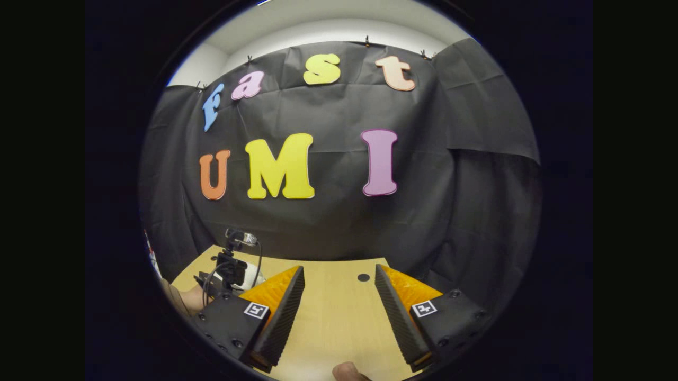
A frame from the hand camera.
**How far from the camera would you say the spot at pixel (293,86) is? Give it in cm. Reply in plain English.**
That's 67 cm.

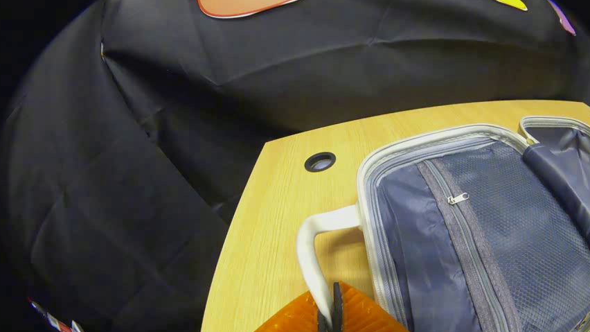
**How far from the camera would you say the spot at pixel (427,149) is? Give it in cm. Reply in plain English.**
That's 19 cm.

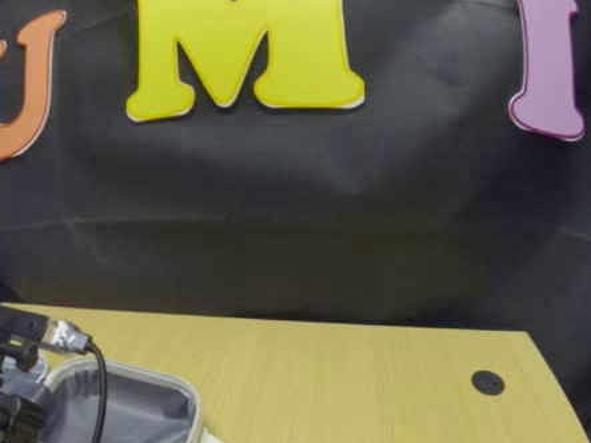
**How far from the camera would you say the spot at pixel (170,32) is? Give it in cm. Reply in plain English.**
That's 62 cm.

